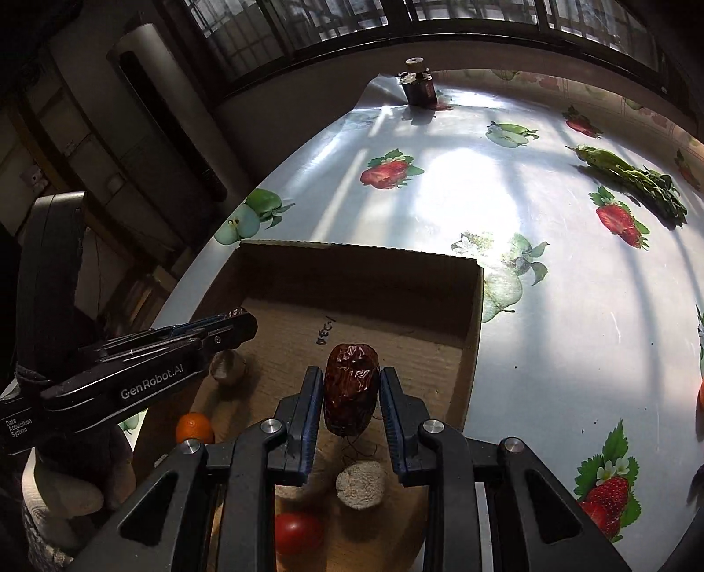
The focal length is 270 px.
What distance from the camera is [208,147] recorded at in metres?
1.32

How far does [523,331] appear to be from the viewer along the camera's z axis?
0.473 ft

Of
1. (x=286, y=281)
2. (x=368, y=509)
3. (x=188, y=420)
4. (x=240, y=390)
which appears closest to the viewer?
(x=368, y=509)

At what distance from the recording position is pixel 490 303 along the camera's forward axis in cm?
16.2

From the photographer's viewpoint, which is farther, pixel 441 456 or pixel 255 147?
pixel 255 147

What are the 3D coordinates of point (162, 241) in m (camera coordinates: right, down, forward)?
(-1.284, -0.431, 1.520)

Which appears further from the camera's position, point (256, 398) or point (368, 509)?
point (256, 398)

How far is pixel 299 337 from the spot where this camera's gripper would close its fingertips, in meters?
0.07

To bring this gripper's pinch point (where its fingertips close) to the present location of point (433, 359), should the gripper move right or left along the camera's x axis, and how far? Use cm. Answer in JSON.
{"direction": "right", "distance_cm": 5.0}

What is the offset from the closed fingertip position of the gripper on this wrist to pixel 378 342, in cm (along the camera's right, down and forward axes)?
(1.9, -1.2, 4.2)

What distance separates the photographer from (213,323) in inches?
6.06

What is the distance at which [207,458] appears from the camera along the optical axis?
0.198 feet

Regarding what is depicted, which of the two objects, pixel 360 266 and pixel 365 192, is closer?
pixel 360 266

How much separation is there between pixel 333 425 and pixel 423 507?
0.07m

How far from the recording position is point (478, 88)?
0.34 m

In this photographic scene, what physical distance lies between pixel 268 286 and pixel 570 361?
24.1 centimetres

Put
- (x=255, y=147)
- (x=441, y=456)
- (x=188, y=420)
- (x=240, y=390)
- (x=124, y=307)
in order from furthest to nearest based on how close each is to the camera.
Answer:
(x=255, y=147) → (x=124, y=307) → (x=240, y=390) → (x=188, y=420) → (x=441, y=456)

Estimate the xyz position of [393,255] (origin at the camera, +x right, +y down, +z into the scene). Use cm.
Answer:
(2.8, -3.0, 16.4)

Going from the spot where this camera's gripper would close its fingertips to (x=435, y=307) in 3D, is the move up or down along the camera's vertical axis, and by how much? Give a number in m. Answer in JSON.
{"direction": "up", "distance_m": 0.034}

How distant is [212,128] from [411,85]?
1.56 meters

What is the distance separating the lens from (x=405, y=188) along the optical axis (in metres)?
0.25

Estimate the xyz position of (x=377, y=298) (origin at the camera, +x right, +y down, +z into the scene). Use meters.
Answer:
(0.021, -0.003, 0.188)

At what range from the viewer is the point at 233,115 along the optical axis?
1.30 m

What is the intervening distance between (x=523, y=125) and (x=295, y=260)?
15.07 inches

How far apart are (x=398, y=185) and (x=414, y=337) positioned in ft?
0.56

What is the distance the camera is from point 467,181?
231 mm

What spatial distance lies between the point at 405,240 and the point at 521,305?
0.348 ft
